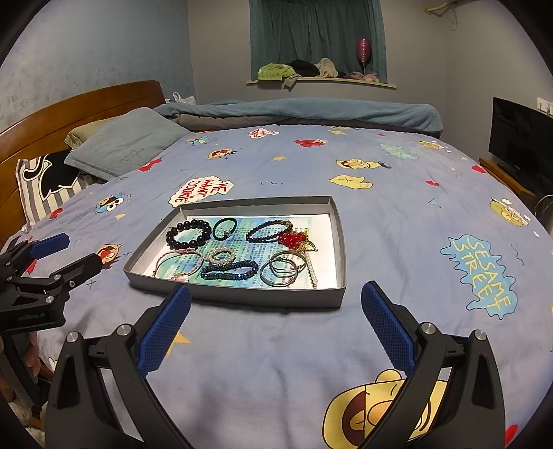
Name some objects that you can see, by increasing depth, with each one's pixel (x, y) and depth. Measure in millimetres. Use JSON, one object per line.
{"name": "silver bangle", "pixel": [282, 273], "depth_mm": 260}
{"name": "pink bracelet", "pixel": [184, 277], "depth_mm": 270}
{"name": "gray shallow box", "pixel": [137, 264], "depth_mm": 274}
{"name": "black beaded bracelet", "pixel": [206, 273], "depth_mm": 274}
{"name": "silver bangle", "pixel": [213, 260], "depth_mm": 294}
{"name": "red beaded ornament", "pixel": [292, 240], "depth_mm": 303}
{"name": "black beaded bracelet", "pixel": [272, 238], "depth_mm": 314}
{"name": "black beaded bracelet", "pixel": [200, 240], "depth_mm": 326}
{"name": "blue pillow", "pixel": [127, 143], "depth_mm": 785}
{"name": "blue blanket", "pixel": [422, 118], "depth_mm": 857}

